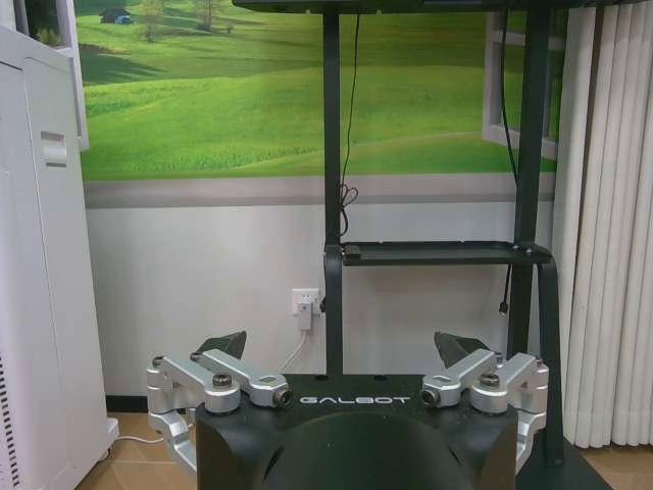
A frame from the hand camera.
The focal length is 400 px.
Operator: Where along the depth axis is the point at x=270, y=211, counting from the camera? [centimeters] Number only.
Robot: 120.5
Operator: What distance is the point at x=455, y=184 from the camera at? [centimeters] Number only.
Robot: 116.4
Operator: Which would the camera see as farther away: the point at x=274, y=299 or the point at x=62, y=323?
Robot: point at x=274, y=299
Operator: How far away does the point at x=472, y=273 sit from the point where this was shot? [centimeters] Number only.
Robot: 120.1
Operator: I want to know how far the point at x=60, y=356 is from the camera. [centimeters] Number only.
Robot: 88.7
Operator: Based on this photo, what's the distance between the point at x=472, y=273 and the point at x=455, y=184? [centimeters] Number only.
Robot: 27.2
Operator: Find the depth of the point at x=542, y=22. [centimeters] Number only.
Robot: 96.2
